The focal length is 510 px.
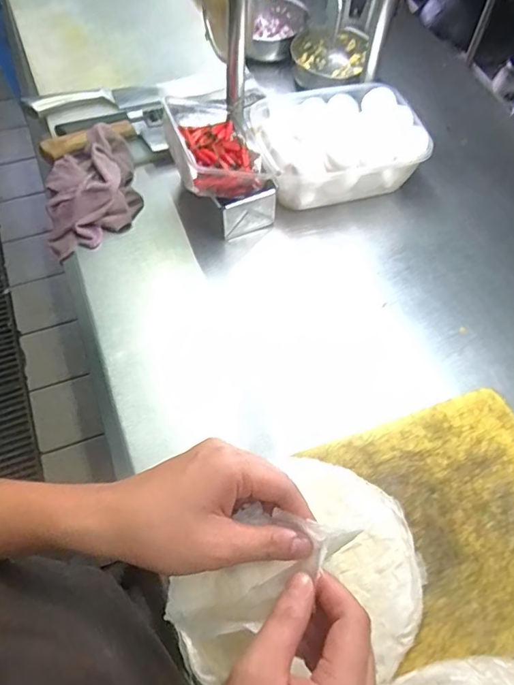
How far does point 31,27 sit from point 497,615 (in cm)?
109.8

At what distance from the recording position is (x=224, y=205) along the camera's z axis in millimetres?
653

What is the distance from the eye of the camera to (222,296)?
65.4 centimetres

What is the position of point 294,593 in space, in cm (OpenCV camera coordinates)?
(2.3, 15.4, 31.3)

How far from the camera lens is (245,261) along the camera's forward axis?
0.696 metres

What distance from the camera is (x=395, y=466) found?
0.532 m

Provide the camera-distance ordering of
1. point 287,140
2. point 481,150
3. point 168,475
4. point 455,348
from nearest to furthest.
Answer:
point 168,475 < point 455,348 < point 287,140 < point 481,150

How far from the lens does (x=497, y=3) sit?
2030 mm

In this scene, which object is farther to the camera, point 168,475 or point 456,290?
point 456,290

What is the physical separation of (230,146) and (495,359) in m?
0.441

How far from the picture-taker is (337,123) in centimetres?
72.5

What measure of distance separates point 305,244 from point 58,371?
107.3 centimetres

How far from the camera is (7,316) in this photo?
1619mm

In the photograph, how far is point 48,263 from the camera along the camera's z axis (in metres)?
1.717

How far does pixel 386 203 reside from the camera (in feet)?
2.457

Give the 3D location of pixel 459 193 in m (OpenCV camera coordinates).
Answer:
(0.305, -0.224, 0.768)

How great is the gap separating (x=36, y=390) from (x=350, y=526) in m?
1.265

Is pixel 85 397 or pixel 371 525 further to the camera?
pixel 85 397

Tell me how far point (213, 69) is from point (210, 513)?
0.803 m

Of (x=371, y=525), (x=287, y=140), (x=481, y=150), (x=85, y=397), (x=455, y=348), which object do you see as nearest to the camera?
(x=371, y=525)

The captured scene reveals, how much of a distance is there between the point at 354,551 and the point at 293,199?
1.557ft

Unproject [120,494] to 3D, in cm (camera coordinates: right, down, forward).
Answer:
(-8.5, 9.4, 31.8)

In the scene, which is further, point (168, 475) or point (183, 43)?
point (183, 43)
